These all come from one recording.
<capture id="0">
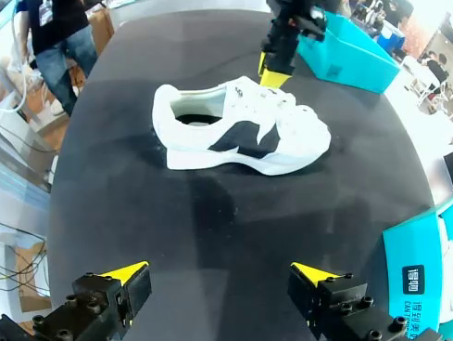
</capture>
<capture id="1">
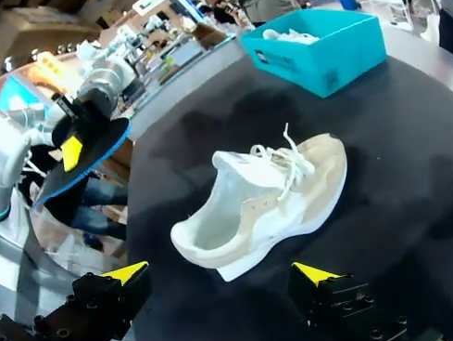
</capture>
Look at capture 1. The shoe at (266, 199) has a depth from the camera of 214 mm.
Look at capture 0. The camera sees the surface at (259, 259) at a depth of 256 mm.
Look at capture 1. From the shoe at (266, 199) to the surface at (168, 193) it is 344 mm.
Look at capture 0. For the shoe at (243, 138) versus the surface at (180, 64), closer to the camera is the shoe at (243, 138).
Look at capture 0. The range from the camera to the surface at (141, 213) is 273 mm.
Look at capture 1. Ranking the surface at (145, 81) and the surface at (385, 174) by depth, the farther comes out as the surface at (145, 81).
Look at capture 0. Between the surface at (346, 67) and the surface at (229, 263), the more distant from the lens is the surface at (346, 67).
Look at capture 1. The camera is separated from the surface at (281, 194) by 215 mm.
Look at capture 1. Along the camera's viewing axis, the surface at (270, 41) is 419 mm out.
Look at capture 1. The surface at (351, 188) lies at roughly 260 mm from the camera.
